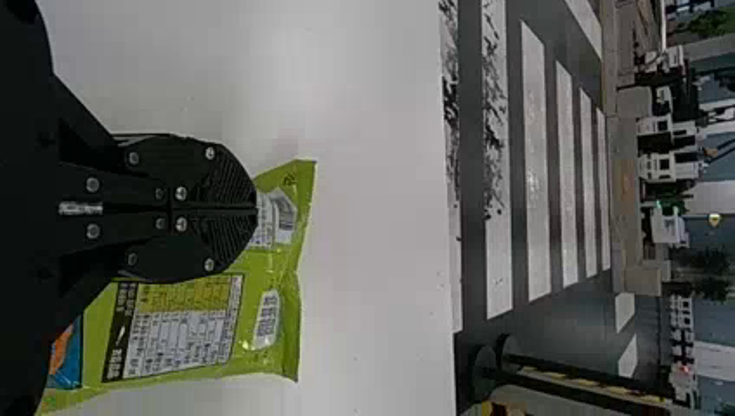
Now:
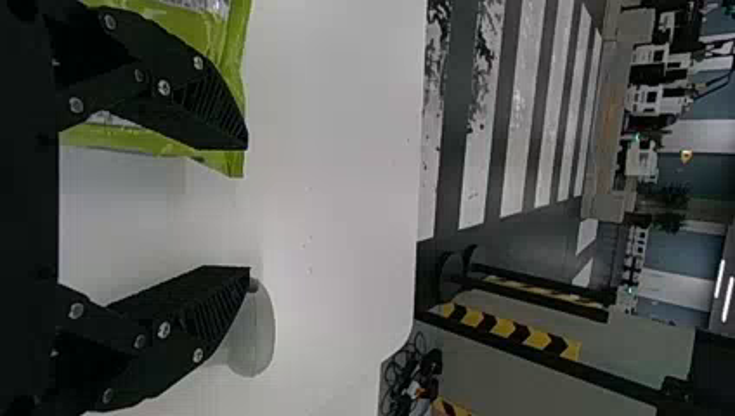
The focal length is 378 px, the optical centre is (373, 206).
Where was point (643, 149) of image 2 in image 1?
[668, 216]
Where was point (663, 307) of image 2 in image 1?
[729, 387]
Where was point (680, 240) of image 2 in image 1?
[730, 308]
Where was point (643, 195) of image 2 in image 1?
[678, 261]
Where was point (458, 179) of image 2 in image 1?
[481, 266]
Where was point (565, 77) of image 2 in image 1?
[575, 154]
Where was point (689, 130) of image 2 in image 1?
[711, 192]
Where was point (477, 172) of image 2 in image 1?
[500, 257]
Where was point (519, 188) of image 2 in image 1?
[544, 267]
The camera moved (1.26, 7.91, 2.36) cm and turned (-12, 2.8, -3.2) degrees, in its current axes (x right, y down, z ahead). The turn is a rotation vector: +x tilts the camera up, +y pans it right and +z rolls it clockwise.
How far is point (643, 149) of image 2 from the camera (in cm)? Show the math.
Same point in image 1: (668, 216)
Lens distortion: small
Corrected for the turn = (668, 216) rotated by (12, -2.8, 3.2) degrees = (644, 153)
Disparity in y = 153 - 149 = 4 px, too small to triangulate
Depth by eye ≈ 744.5 cm
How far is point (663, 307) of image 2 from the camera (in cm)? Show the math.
Same point in image 1: (729, 387)
Lens distortion: small
Corrected for the turn = (729, 387) rotated by (12, -2.8, 3.2) degrees = (664, 309)
Disparity in y = 309 - 307 = 2 px, too small to triangulate
Depth by eye ≈ 1111.0 cm
